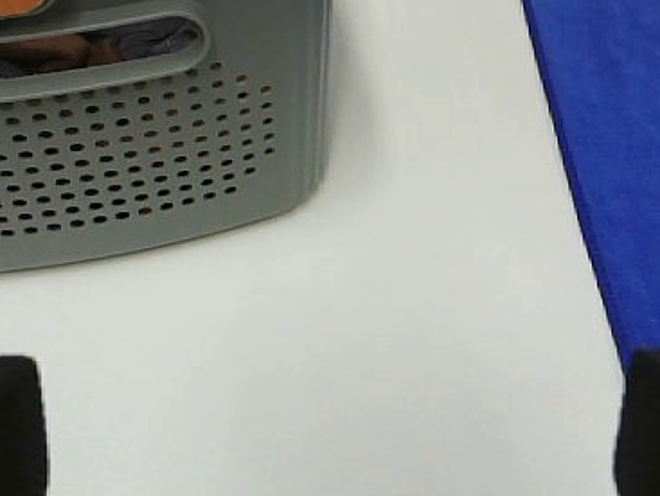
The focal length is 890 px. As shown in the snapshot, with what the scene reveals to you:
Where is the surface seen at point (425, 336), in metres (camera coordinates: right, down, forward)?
(0.045, 0.041, 0.419)

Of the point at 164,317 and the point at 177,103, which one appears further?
the point at 164,317

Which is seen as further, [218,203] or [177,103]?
[218,203]

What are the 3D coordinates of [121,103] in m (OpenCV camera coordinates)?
(-0.085, -0.059, 0.359)

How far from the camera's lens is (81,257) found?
43.3 centimetres

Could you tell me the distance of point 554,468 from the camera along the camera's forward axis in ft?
1.25

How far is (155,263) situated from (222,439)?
10.2 cm

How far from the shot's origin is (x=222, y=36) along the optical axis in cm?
34.2

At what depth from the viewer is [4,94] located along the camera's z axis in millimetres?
332

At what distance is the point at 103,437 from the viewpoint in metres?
0.39

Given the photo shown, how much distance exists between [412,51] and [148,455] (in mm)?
291

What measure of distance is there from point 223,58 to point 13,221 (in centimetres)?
12.7

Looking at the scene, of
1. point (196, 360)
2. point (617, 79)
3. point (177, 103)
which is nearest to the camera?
point (177, 103)

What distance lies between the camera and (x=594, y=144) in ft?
1.61

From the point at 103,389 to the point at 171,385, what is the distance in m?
0.03

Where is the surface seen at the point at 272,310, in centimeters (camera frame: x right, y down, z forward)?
(-2.8, 3.0, 42.8)

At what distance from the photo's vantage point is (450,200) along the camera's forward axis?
1.539 feet

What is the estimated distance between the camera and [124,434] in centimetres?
39.0

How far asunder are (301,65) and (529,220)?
158 millimetres

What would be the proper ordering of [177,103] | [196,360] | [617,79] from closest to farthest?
[177,103]
[196,360]
[617,79]

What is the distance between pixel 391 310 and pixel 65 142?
0.17 meters

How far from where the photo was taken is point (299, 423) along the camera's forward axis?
39.3 centimetres
